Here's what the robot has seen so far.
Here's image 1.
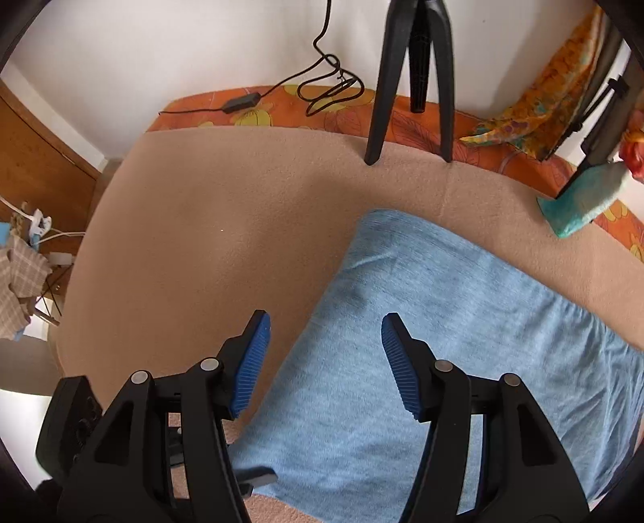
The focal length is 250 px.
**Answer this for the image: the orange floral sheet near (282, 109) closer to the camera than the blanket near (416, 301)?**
Nope

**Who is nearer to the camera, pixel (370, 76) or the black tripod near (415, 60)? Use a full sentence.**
Between the black tripod near (415, 60) and pixel (370, 76), the nearer to the camera turns out to be the black tripod near (415, 60).

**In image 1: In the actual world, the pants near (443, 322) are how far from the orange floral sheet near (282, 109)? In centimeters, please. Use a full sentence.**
Between the pants near (443, 322) and the orange floral sheet near (282, 109), the distance is 29.4 cm.

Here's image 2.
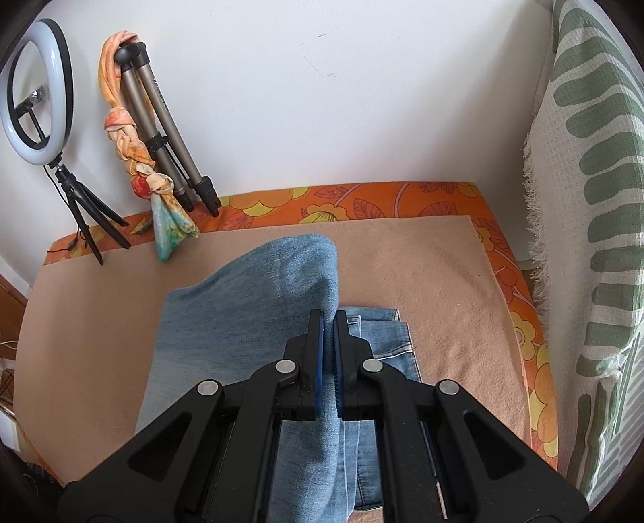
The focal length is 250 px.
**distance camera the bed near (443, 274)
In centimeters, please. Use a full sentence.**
Relative to the camera, the bed near (443, 274) sits at a depth of 27.6 cm.

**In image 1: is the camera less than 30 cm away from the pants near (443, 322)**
Yep

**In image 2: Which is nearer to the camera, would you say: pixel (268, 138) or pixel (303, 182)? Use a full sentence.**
From the camera's viewpoint, the closer of pixel (268, 138) and pixel (303, 182) is pixel (268, 138).

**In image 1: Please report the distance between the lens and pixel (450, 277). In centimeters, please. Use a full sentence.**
Pixel (450, 277) is at a depth of 16.2 cm.

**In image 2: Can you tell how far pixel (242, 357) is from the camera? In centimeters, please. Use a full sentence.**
The image puts pixel (242, 357) at a depth of 18.2 cm.

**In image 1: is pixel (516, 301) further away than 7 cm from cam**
Yep

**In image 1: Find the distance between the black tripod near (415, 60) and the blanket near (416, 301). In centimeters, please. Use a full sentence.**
A string stretched from the black tripod near (415, 60) to the blanket near (416, 301) would measure 19.9 cm.

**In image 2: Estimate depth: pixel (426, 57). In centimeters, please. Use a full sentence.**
Measured from the camera, pixel (426, 57) is 21.4 cm away.

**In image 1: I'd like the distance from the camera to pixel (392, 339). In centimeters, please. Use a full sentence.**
The distance from the camera to pixel (392, 339) comes out to 9.7 cm.

